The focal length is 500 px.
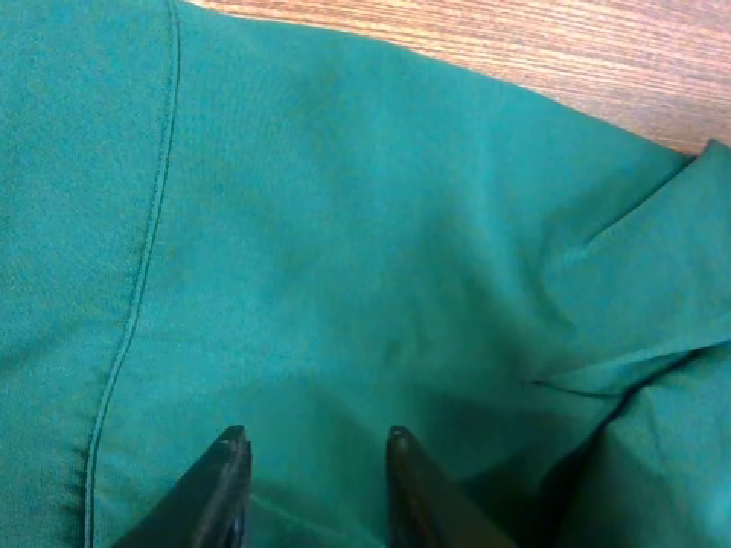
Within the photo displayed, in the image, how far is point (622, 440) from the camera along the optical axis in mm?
217

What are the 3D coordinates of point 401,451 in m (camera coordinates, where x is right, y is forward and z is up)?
(0.006, 0.082, -0.029)

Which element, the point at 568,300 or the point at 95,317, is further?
the point at 568,300

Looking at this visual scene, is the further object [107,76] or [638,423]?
[638,423]

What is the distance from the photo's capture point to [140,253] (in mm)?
153

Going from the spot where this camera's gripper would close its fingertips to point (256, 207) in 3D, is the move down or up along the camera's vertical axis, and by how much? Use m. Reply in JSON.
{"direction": "up", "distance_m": 0.057}

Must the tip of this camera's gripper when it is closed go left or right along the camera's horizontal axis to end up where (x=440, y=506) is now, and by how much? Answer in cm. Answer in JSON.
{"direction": "right", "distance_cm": 1.9}

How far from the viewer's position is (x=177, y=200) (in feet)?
0.518

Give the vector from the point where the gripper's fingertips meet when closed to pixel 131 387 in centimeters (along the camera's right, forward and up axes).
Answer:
(-6.5, 5.6, -0.2)

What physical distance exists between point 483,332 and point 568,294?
4.8cm

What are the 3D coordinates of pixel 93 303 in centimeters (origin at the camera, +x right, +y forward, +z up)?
(-8.5, 14.7, -0.9)

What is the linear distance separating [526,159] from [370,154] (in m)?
0.074

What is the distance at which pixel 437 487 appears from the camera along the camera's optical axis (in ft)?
0.228

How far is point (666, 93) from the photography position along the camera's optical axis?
0.256 m

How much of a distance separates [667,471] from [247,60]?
9.05 inches

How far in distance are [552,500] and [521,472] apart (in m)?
0.020

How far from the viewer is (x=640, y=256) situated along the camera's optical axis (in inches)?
9.32

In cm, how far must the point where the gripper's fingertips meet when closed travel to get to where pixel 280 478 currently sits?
8.4

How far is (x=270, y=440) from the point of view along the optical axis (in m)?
0.167

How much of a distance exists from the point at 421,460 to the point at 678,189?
230 mm

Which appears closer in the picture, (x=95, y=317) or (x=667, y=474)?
(x=95, y=317)

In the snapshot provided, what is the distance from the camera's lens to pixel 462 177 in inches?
7.96

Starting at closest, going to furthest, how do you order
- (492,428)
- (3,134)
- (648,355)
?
(3,134) → (492,428) → (648,355)

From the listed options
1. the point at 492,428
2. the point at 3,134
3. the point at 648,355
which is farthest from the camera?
the point at 648,355

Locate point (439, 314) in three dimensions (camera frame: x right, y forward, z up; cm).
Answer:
(2.8, 19.8, -1.6)

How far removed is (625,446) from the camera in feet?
0.707

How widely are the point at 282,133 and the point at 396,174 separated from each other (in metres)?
0.047
